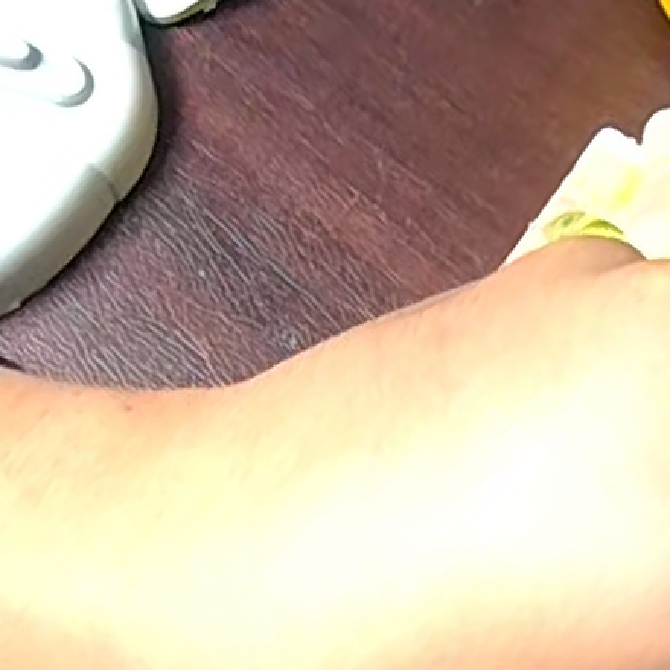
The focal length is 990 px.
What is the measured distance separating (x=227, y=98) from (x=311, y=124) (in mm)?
33

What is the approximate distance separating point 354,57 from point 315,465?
0.278 meters

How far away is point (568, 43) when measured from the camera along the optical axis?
1.263ft

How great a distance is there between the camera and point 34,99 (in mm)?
323

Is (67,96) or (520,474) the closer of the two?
(520,474)

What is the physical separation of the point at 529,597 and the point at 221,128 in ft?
0.921

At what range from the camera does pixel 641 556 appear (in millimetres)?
104

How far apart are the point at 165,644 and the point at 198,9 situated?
11.71 inches

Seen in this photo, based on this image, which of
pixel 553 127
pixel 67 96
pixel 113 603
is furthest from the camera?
pixel 553 127

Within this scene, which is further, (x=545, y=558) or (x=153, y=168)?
(x=153, y=168)

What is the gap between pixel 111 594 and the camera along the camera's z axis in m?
0.131

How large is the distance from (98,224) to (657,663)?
0.890 feet

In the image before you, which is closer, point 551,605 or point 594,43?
point 551,605

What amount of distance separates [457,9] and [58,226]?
0.582 ft

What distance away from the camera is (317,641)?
0.388ft

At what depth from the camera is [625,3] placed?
0.387 m

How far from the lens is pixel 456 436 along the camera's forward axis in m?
0.117

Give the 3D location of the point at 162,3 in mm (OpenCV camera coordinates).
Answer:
(-65, -125, 370)

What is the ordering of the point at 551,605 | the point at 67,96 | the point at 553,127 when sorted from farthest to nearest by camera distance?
the point at 553,127, the point at 67,96, the point at 551,605

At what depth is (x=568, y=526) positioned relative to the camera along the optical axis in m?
0.108

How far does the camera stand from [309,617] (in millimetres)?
119

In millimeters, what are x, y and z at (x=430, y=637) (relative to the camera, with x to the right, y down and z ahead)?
(11, 34, 113)

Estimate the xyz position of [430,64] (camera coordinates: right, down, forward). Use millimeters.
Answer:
(36, -103, 377)
